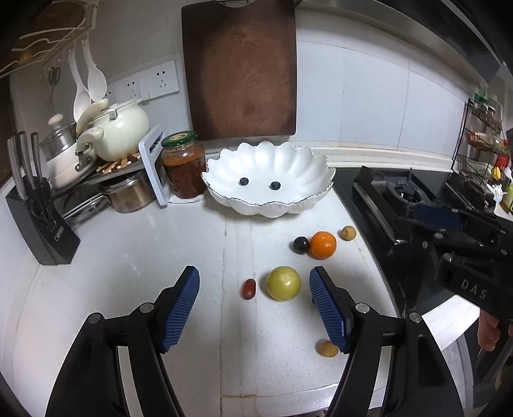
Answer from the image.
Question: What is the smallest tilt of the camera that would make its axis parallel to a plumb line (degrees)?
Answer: ~51 deg.

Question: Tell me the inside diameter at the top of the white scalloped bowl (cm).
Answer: ~27.0 cm.

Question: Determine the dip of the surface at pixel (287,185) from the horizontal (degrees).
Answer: ~2 deg.

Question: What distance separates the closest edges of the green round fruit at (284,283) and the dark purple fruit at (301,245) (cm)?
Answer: ~6.0 cm.

